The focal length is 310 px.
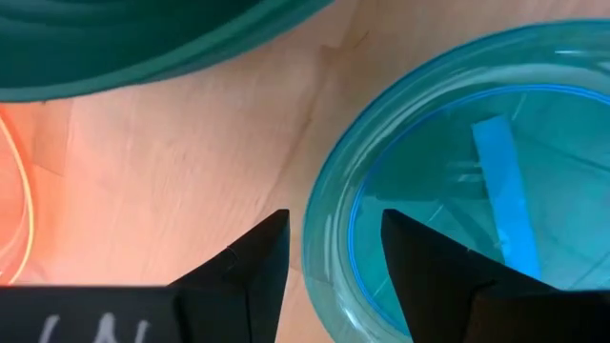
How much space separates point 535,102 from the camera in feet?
0.32

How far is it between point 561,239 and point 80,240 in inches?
7.74

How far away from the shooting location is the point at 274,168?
11.5 centimetres

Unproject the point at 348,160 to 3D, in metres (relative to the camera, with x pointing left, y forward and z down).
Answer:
(-0.015, 0.113, -0.005)

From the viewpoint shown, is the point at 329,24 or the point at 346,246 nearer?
the point at 329,24

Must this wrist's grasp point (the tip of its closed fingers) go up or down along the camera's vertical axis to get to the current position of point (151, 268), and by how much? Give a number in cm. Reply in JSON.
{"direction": "down", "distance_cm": 2.2}

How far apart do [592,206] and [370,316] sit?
0.09 m

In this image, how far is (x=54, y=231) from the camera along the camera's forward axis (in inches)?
5.52

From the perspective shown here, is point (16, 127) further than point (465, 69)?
Yes

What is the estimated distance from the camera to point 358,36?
99 mm

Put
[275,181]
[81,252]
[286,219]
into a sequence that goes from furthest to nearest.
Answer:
[81,252] > [275,181] > [286,219]

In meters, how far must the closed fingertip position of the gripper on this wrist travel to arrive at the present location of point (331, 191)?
0.01

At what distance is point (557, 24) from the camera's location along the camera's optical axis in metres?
0.09

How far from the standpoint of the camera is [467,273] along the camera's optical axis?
62mm

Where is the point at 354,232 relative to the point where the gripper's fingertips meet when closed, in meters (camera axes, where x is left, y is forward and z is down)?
(-0.008, 0.012, 0.004)

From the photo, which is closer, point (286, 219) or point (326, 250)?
point (286, 219)

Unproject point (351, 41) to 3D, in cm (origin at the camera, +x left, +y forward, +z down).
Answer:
(-1.4, 9.9, -4.3)

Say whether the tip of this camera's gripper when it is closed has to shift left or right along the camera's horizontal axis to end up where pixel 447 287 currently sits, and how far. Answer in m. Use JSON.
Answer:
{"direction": "right", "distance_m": 0.020}

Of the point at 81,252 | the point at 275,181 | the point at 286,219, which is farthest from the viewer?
the point at 81,252

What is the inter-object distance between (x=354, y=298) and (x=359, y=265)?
0.058ft

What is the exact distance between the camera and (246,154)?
115 millimetres

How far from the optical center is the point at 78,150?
0.413 feet

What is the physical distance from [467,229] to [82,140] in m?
0.15

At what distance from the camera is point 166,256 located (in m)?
0.13

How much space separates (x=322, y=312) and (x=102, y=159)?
11.4cm

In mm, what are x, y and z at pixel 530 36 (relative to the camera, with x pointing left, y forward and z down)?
(-68, 93, -42)

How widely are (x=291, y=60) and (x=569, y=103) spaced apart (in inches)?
3.56
